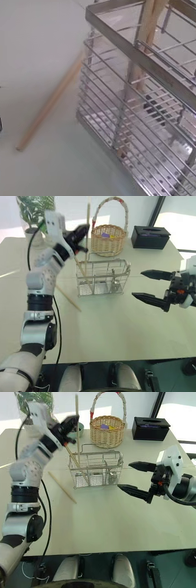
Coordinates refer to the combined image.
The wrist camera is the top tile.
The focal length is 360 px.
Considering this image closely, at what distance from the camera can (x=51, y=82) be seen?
423mm

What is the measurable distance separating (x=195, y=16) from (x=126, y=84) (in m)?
0.08

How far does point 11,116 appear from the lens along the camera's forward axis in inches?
14.71

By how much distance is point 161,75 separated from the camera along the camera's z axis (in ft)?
0.77

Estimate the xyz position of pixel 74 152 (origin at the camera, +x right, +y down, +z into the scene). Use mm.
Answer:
(-24, 53, 349)

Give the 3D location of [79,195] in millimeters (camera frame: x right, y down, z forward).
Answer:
(-16, 86, 314)

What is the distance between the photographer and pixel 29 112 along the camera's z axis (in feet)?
1.25

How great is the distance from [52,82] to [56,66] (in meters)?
0.03

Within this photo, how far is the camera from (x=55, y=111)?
15.29 inches

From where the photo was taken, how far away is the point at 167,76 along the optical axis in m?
0.23

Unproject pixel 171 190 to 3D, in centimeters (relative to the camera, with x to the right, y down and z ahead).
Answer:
(6.5, 8.2, 32.3)

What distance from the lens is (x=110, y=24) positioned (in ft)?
1.04

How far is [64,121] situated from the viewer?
37.8 cm

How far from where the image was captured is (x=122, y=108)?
0.30 meters
